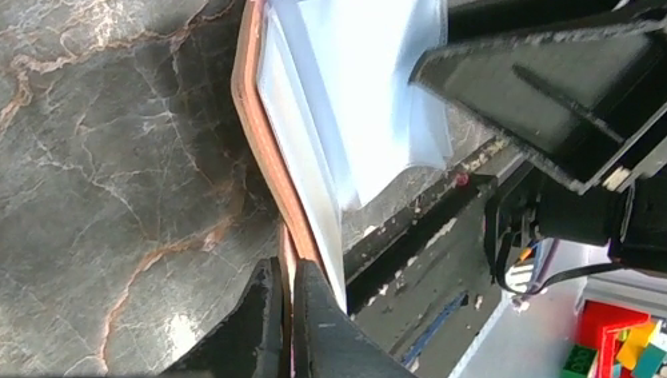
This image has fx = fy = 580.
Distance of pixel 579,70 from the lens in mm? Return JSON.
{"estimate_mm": 213}
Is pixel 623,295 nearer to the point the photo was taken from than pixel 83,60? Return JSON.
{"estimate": false}
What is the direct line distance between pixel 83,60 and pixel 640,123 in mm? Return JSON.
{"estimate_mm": 188}
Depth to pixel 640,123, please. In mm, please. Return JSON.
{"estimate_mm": 214}
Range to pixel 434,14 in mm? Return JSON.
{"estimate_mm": 218}
